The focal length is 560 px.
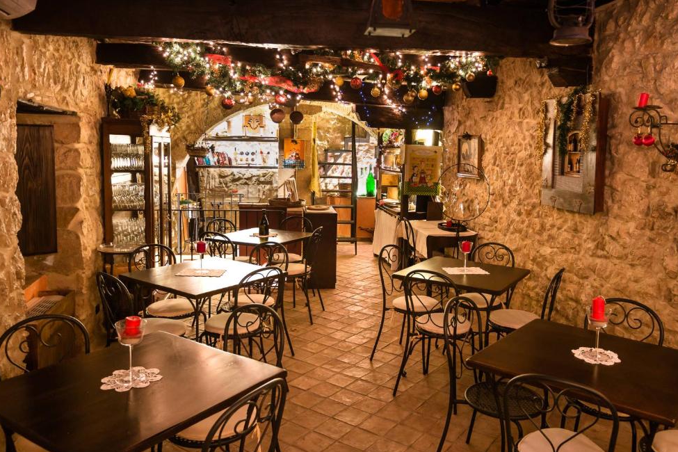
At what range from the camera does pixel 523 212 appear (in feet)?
17.3

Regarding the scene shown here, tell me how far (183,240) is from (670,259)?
7.49 m

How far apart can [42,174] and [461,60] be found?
12.7 feet

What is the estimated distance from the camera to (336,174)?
412 inches

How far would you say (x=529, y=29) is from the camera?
4071 millimetres

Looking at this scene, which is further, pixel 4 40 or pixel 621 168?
pixel 621 168

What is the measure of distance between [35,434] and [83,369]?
577 mm

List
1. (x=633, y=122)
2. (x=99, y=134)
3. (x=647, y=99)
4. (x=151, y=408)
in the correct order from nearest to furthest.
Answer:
(x=151, y=408) → (x=647, y=99) → (x=633, y=122) → (x=99, y=134)

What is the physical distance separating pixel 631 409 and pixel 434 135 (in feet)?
20.3

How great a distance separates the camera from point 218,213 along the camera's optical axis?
35.0 ft

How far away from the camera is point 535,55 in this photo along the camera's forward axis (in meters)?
4.14

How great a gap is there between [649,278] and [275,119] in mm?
5083

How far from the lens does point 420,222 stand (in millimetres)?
6803

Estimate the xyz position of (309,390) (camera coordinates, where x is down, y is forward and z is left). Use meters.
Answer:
(1.14, 3.87, 0.20)

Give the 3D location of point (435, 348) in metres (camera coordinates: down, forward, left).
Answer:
(1.04, 4.75, -0.82)

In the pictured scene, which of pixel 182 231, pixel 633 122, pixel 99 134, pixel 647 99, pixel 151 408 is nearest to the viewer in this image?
pixel 151 408

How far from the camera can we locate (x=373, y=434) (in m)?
3.29

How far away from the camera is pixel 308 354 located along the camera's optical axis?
4.56 metres

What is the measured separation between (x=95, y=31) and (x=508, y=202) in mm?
3947

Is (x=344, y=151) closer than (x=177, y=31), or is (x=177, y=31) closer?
(x=177, y=31)

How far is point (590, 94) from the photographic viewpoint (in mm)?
4078

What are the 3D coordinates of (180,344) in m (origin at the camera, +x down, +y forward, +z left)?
(0.59, 2.76, 0.78)

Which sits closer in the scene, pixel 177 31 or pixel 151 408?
pixel 151 408
